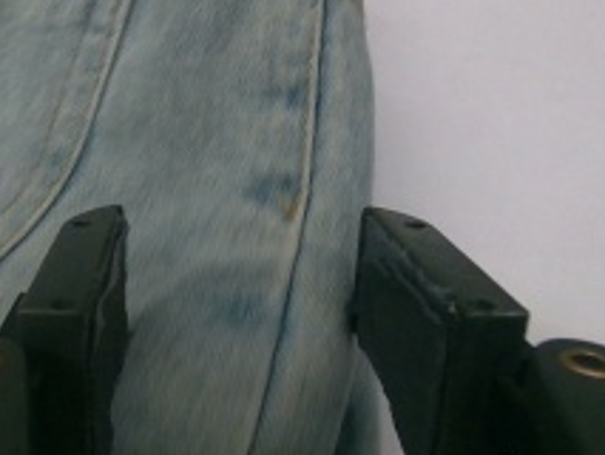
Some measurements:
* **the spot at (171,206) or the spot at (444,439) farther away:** spot at (171,206)
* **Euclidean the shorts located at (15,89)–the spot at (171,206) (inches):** 3
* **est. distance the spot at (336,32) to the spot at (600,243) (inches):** 3
